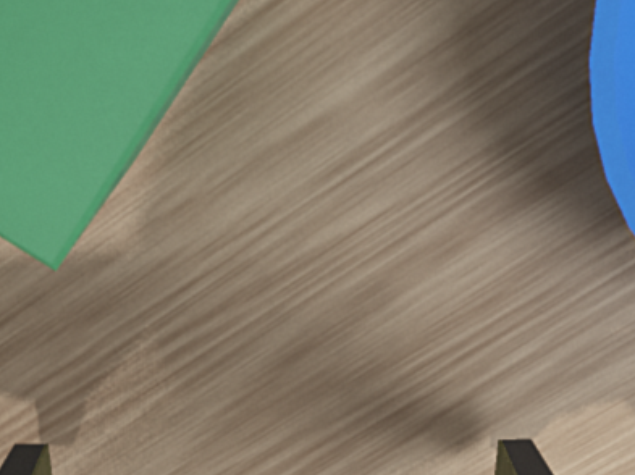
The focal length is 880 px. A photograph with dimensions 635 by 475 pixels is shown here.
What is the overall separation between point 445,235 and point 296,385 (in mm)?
38

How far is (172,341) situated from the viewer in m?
0.154

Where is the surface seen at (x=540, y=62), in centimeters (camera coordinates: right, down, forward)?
(3.5, -2.7, 14.1)

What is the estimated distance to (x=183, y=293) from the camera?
15.1 centimetres

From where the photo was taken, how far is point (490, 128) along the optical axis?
0.471ft

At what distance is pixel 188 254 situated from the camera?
14.9 centimetres

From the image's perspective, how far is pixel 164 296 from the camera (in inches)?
5.96

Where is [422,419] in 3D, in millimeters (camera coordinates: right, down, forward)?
(19, 33, 160)

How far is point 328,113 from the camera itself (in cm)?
14.2

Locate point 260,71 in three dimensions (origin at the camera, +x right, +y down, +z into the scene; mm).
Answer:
(-9, -26, 140)

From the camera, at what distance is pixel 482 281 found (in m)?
0.152

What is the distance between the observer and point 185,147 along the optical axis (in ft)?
0.470

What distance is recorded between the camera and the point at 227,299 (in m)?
0.152
